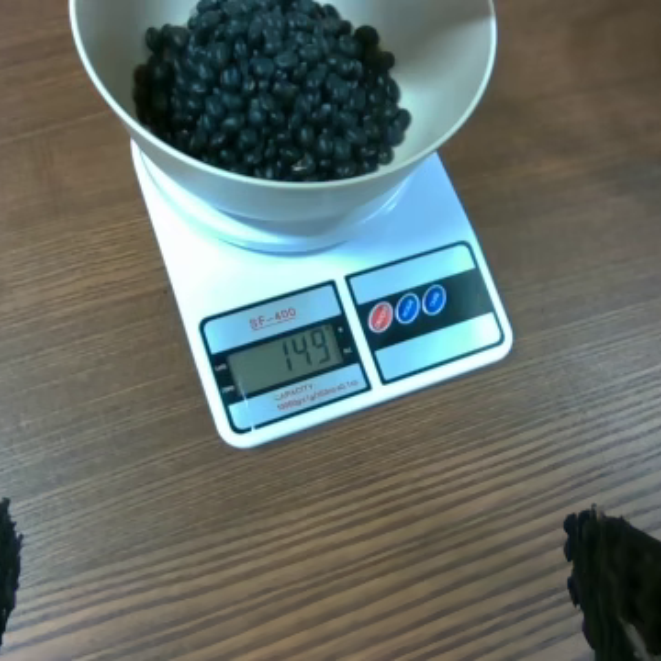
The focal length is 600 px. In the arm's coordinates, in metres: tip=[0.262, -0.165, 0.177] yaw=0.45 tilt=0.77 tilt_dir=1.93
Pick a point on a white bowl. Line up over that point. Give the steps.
White bowl: pixel (439, 35)
Going straight down, the gripper lands at: (268, 529)
Error right in the image ≈ 0.071 m
Error up in the image ≈ 0.219 m
Image right, in the arm's axes = (cos(yaw), sin(yaw)) = (cos(0.45), sin(0.45)) = (0.900, 0.435)
Image up, in the arm's axes = (-sin(yaw), cos(yaw)) = (-0.435, 0.900)
Move = error right × image right + error up × image up = 0.071 × (0.900, 0.435) + 0.219 × (-0.435, 0.900) = (-0.031, 0.228) m
Goal = tip + move = (0.262, -0.165) + (-0.031, 0.228) = (0.231, 0.063) m
Distance to move = √((-0.031)² + 0.228²) = 0.230 m
Lined up to begin with (within 0.02 m)? 0.230 ≥ 0.02, so no
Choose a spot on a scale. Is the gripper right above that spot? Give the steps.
Scale: pixel (340, 313)
Going straight down, the gripper lands at: (268, 529)
Error right in the image ≈ 0.031 m
Error up in the image ≈ 0.098 m
Image right, in the arm's axes = (cos(yaw), sin(yaw)) = (cos(0.45), sin(0.45)) = (0.900, 0.435)
Image up, in the arm's axes = (-sin(yaw), cos(yaw)) = (-0.435, 0.900)
Move = error right × image right + error up × image up = 0.031 × (0.900, 0.435) + 0.098 × (-0.435, 0.900) = (-0.015, 0.102) m
Goal = tip + move = (0.262, -0.165) + (-0.015, 0.102) = (0.247, -0.063) m
Distance to move = √((-0.015)² + 0.102²) = 0.103 m
Lined up (within 0.02 m)? 0.103 ≥ 0.02, so no
